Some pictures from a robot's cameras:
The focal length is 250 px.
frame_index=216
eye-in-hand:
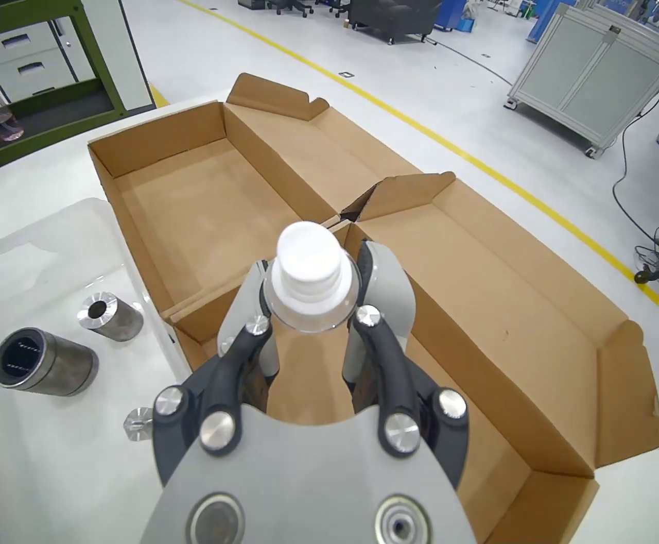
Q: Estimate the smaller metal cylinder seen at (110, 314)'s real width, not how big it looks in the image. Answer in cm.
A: about 3.9 centimetres
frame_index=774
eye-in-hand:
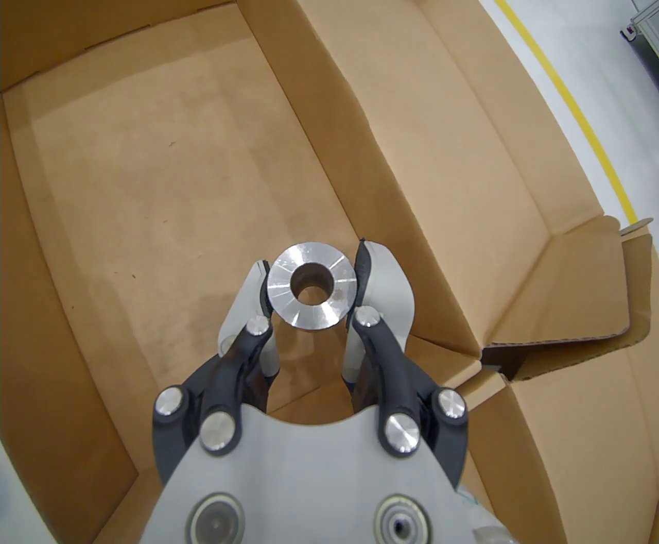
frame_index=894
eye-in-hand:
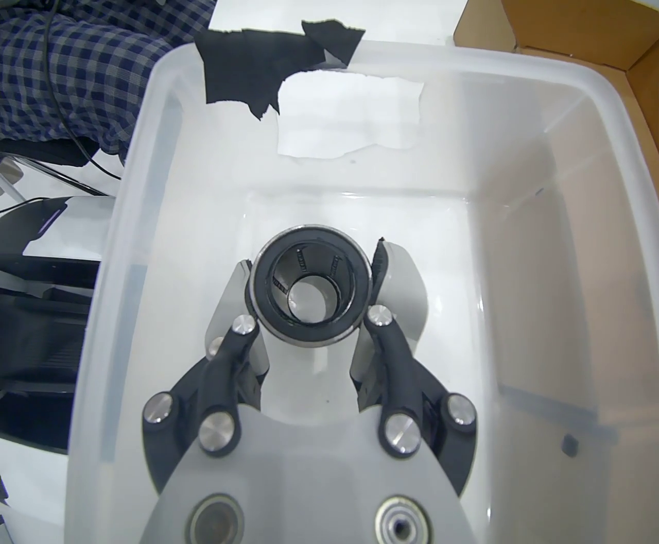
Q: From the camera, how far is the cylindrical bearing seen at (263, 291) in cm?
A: about 10.3 centimetres
